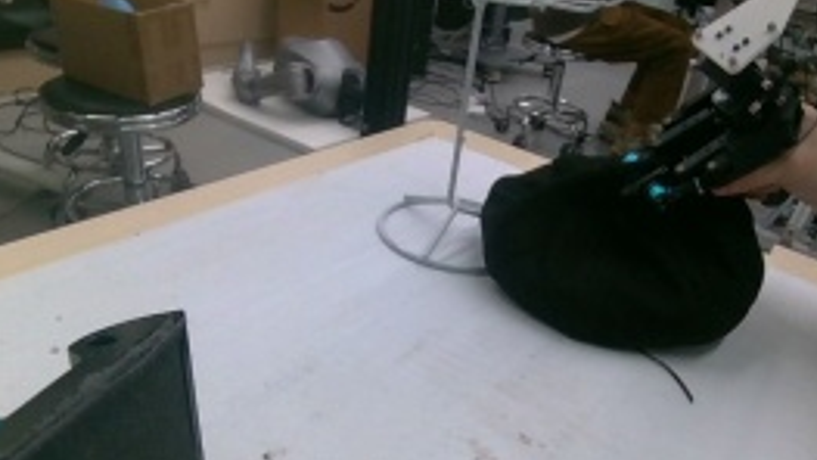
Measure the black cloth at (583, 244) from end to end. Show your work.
True size ≈ 21.8 cm
Opposite edges: (482, 212), (754, 300)
Apparent size = √((754 − 482)² + (300 − 212)²) = 286 px
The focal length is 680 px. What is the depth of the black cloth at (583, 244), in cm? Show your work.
Distance from the camera = focal length × true size / apparent size = 680 × 21.8 / 286 = 51.8 cm
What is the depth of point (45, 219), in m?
1.767
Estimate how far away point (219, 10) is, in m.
2.989
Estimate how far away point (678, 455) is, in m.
0.403
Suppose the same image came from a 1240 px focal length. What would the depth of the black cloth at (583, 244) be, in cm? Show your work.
Distance from the camera = focal length × true size / apparent size = 1240 × 21.8 / 286 = 94.5 cm
